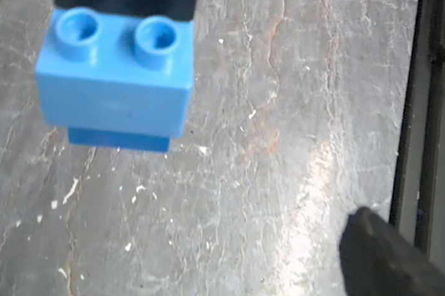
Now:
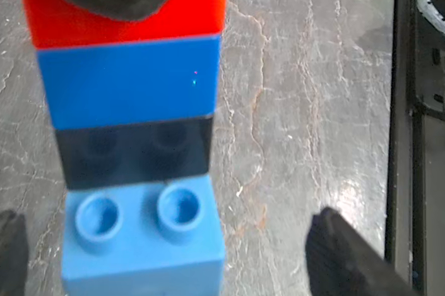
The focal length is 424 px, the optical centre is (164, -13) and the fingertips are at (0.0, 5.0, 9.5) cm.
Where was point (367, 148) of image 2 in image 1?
[384, 88]
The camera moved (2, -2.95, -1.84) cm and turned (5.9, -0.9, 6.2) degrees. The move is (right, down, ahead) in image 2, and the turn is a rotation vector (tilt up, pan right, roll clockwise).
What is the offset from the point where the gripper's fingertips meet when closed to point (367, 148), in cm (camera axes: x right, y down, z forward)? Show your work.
In image 1: (384, 88)
Lens distortion: small
Without the rotation = (384, 88) rotated by (-5.9, 0.9, -6.2) degrees = (411, 110)
Disparity in x = 411 - 367 = 44 px
Pixels from centre = 411 - 164 = 247 px
Depth = (focal length × move right - pixels from centre × move ahead) / disparity = (424 × 2 - 247 × (-1.84)) / 44 = (848 - (-454.48)) / 44 = 1302.48 / 44 = 29.6 cm
Right of the camera ≈ 14.1 cm
Down from the camera ≈ 10.5 cm
Offset = (right, down, depth) - fingertips = (14.1, 10.5, 29.6) - (0.0, 5.0, 9.5) = (14.1, 5.5, 20.1) cm
Is that point where the fingertips would close? no
